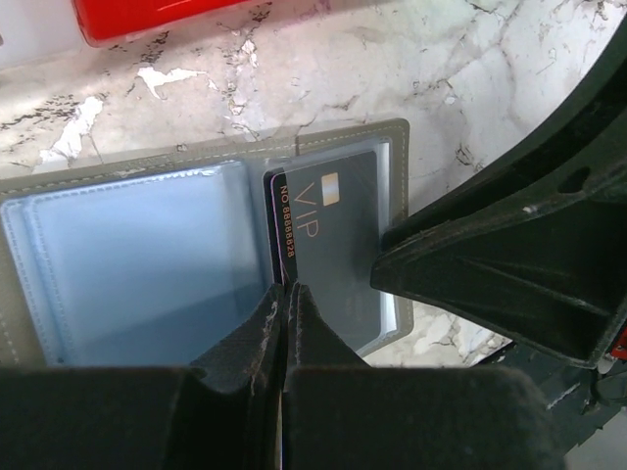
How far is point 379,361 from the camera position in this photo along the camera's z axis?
0.208 m

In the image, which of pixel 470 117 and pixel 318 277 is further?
pixel 470 117

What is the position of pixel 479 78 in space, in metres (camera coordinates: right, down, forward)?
(0.081, -0.076, 0.208)

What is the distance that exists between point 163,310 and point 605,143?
0.453 feet

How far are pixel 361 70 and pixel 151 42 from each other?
81 millimetres

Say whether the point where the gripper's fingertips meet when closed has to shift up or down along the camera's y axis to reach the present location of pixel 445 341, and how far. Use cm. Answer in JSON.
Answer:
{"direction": "down", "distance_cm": 3.7}

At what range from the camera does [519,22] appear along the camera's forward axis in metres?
0.215

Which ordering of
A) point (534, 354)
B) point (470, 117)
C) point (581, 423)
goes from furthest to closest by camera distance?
point (581, 423)
point (534, 354)
point (470, 117)

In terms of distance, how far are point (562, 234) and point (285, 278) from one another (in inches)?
3.58

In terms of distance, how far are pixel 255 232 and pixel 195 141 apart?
1.46 inches

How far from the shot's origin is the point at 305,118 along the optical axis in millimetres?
163

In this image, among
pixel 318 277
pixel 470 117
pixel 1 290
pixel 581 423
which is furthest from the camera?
pixel 581 423

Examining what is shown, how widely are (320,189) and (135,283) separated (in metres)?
0.070

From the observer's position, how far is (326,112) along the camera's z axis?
167 mm

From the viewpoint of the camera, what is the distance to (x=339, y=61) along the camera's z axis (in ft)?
0.545

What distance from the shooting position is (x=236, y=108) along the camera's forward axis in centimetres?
14.9

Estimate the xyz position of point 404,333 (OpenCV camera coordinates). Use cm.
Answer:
(4.5, 4.9, 21.1)

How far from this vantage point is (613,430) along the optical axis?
1.190 feet

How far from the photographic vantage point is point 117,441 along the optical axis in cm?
3.0

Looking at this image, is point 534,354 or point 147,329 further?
point 534,354

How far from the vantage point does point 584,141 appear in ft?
0.458

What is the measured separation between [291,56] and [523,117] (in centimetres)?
14.3

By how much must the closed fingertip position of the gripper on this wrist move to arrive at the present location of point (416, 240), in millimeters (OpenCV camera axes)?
(46, -19, 7)

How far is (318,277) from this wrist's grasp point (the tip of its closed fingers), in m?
0.017

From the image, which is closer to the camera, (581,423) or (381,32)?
(381,32)

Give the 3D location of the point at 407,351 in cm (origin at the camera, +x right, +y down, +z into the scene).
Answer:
(4.8, 5.9, 21.6)

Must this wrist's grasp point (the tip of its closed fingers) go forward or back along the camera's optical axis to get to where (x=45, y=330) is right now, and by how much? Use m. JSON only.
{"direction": "back", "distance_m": 0.025}
